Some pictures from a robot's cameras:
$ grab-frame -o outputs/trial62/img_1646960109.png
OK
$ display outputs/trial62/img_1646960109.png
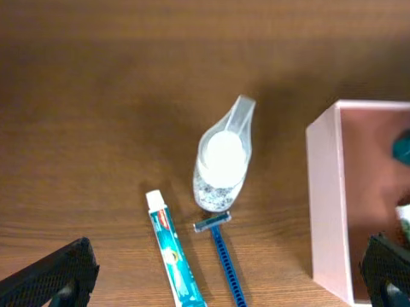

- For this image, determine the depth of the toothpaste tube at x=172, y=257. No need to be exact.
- 0.32 m.
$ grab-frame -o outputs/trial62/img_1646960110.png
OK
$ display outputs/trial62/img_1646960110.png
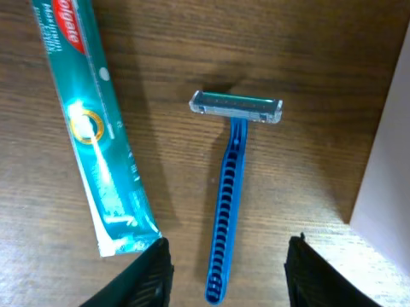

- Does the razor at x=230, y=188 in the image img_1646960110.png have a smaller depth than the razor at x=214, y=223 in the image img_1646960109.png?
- Yes.
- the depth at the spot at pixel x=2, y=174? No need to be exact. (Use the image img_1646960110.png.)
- 0.15 m.
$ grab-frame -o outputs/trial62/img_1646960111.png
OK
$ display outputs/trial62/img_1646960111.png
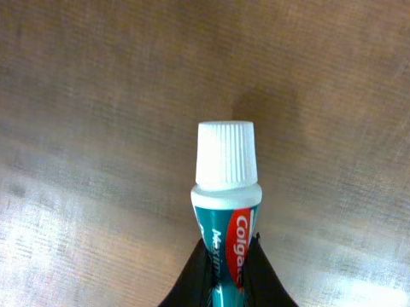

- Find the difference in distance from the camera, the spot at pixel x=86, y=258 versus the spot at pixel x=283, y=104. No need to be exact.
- 0.02 m.
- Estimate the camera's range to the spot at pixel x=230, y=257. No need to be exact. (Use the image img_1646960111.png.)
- 0.08 m.
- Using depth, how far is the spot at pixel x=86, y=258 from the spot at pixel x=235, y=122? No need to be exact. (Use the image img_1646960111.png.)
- 0.09 m.
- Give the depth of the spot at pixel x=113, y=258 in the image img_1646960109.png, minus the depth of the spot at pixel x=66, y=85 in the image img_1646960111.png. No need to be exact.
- 0.23 m.
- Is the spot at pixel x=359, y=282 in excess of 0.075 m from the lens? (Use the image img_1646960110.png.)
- Yes.
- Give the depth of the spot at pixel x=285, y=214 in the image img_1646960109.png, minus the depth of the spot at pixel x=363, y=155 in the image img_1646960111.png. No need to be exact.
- 0.25 m.
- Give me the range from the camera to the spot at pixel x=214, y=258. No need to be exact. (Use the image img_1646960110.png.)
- 0.15 m.
